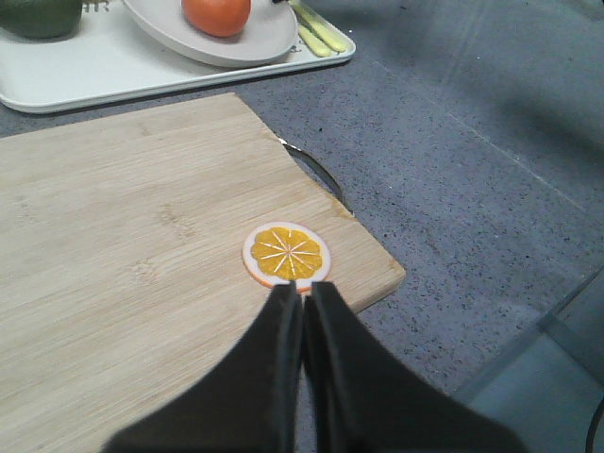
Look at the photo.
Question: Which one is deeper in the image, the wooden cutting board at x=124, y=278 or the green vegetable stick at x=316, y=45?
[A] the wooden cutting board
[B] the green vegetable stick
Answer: B

